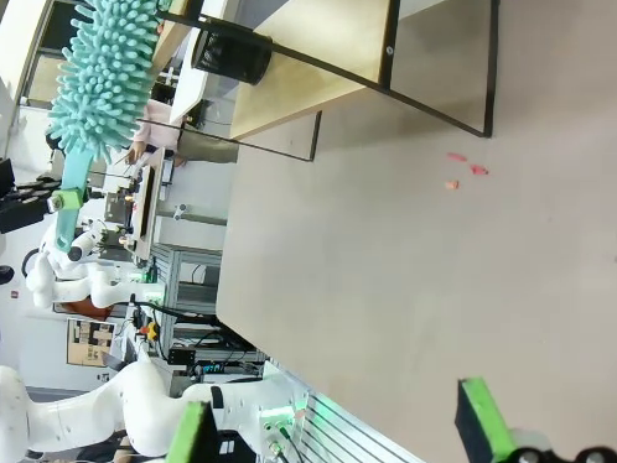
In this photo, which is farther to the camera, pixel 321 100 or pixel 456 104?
pixel 456 104

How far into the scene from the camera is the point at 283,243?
0.857 metres

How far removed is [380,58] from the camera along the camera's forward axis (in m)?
0.379

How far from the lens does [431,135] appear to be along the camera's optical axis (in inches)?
21.33

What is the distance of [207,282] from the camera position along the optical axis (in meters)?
2.693

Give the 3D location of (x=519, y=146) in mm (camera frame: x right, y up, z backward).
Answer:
(218, 91, -423)

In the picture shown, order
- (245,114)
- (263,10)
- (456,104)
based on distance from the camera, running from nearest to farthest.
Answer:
1. (456,104)
2. (245,114)
3. (263,10)

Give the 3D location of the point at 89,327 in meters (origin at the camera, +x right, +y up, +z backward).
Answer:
(-1.491, -0.629, -2.737)

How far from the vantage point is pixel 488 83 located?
46.4 centimetres

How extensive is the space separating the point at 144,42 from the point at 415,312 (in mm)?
425

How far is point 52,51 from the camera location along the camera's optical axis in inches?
167.63

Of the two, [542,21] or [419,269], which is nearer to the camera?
[542,21]

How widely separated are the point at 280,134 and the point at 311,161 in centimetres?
16.7

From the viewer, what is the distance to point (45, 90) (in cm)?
430.3

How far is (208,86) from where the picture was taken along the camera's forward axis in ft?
5.567

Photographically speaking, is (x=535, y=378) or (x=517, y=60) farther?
(x=517, y=60)

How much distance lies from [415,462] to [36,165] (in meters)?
4.993

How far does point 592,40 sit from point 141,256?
7.184 ft

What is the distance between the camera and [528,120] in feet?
1.360

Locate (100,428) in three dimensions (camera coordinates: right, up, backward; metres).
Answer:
(-0.458, -0.423, -0.836)

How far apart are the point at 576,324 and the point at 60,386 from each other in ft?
18.705

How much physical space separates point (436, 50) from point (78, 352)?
9.699ft

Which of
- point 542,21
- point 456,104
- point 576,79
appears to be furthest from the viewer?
point 456,104
